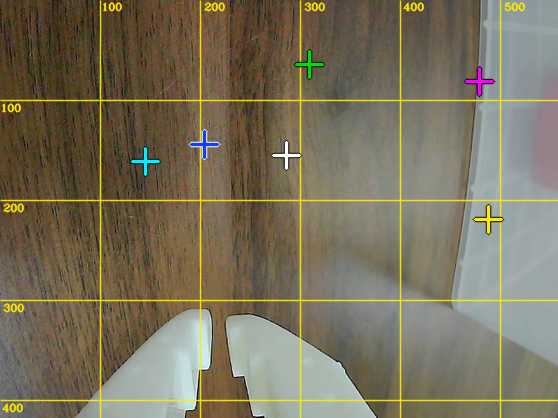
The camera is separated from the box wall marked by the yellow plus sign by 10.3 inches.
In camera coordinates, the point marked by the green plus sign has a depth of 6.7 inches.
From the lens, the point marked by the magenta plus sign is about 9.2 inches away.
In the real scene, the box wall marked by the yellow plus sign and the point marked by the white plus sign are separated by 7.1 inches, point to point.
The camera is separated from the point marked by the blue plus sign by 6.2 inches.
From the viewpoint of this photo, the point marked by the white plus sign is 7.0 inches away.
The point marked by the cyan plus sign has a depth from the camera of 5.9 inches.
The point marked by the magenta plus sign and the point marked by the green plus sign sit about 5.5 inches from each other.
